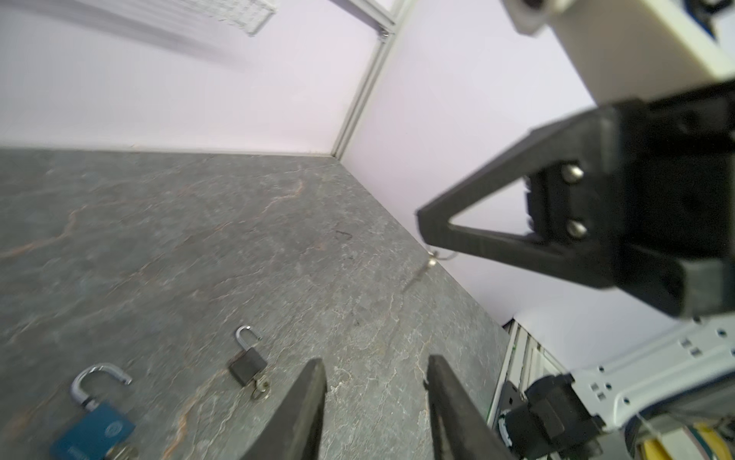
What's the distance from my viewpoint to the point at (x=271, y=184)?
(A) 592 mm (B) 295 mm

A

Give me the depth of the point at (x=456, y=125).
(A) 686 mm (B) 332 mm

A

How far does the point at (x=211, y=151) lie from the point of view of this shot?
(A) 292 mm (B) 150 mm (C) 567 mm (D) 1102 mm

C

